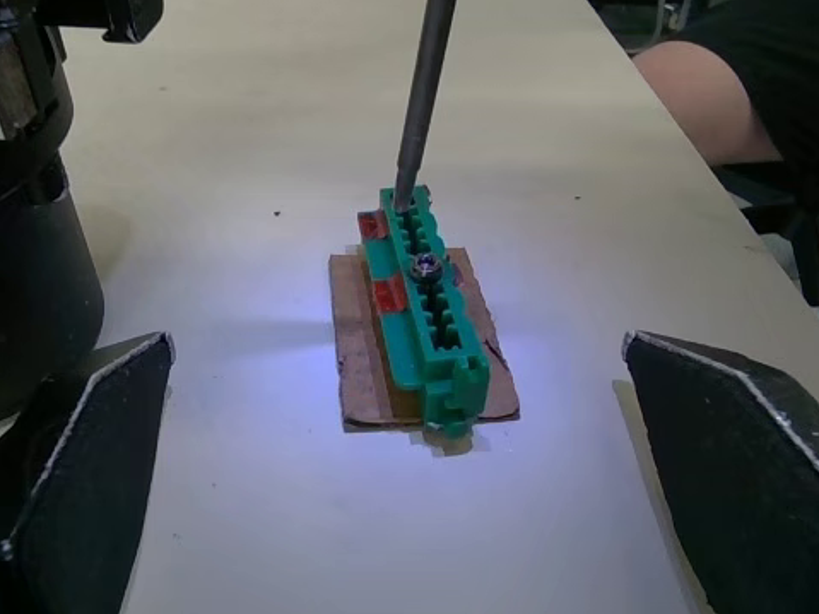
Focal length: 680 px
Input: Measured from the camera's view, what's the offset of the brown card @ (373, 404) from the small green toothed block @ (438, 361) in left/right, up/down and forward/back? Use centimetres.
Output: 0.9 centimetres to the left / 0.7 centimetres down / 1.0 centimetres forward.
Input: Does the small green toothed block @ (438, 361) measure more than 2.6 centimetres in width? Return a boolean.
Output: False
